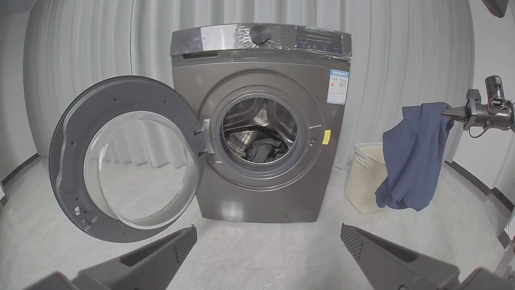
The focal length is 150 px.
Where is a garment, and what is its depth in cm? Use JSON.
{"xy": [264, 150], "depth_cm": 72.4}
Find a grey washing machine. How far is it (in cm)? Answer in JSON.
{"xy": [264, 88], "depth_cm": 47.0}
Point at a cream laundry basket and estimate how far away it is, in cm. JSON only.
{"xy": [367, 174], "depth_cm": 71.1}
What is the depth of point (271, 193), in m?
0.637
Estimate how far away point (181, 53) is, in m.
0.395
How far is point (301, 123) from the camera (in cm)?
51.2
